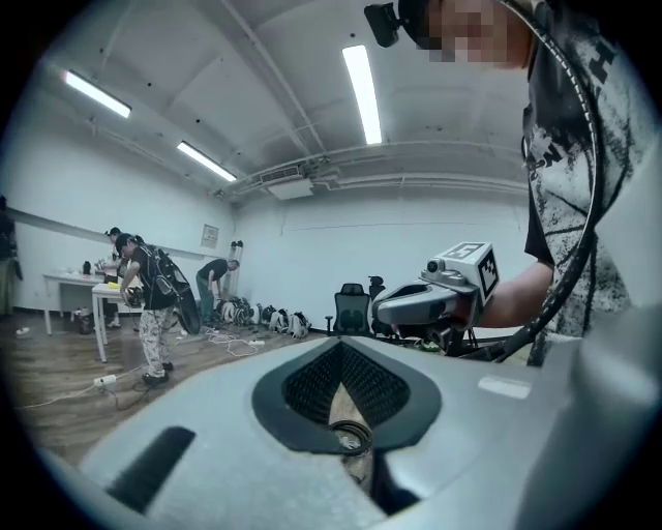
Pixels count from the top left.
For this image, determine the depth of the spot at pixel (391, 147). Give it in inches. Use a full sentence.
The spot at pixel (391, 147) is at a depth of 90.3 inches.
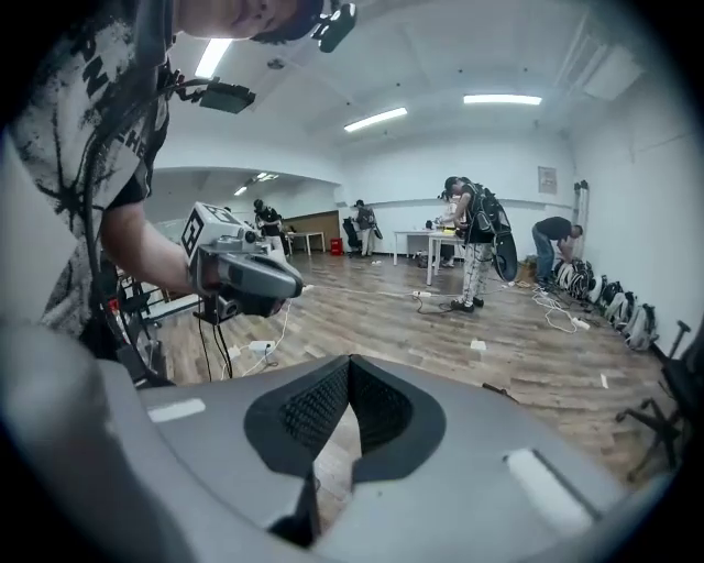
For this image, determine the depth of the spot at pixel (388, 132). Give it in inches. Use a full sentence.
The spot at pixel (388, 132) is at a depth of 128.6 inches.
